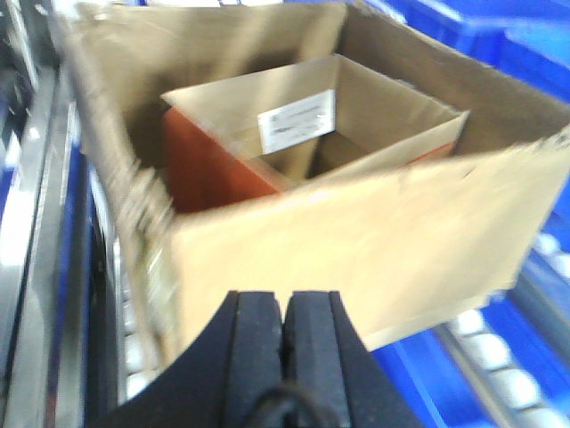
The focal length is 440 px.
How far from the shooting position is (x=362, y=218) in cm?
25.1

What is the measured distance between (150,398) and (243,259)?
158 millimetres

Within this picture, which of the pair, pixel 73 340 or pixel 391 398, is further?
pixel 73 340

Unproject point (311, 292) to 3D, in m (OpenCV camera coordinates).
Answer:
(0.009, 0.023, 0.104)

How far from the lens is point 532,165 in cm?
29.3

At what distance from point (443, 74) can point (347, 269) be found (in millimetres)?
240

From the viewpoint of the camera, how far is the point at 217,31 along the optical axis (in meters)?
0.451

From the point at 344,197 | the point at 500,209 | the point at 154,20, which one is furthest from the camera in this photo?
the point at 154,20

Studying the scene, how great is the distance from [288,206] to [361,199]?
0.046 meters

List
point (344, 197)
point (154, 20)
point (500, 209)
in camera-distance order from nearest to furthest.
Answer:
point (344, 197)
point (500, 209)
point (154, 20)

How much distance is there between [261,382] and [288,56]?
466 millimetres

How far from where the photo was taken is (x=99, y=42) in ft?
1.341

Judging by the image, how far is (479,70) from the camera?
1.251 ft

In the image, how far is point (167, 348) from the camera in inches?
9.55

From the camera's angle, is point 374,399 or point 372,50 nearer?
point 374,399

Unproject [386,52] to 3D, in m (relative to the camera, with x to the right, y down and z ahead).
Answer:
(0.118, -0.151, 0.469)

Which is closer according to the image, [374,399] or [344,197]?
[374,399]

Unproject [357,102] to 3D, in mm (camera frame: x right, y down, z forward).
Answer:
(85, -94, 453)

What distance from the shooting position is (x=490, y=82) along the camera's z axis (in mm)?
376

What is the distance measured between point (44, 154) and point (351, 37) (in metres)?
0.374

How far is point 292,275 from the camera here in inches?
9.94

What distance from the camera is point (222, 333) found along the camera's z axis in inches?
3.49

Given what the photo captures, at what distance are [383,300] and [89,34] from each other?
1.117 ft
